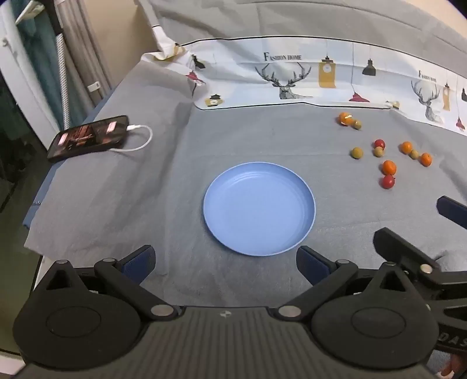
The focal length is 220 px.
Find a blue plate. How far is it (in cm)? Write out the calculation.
Location: (258, 208)
Edges: (203, 209), (315, 209)
Span in the image = 315 − 203 = 112 px
Physical span ≈ 19.7 cm
Depth = focal length × physical span ÷ span in the image = 220 × 19.7 ÷ 112 = 38.7 cm
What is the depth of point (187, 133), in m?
0.535
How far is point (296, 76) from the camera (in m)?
0.618
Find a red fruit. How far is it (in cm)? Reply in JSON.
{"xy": [388, 182], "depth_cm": 37.6}
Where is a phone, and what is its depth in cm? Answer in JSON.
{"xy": [102, 134], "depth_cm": 30.6}
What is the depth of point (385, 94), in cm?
56.7
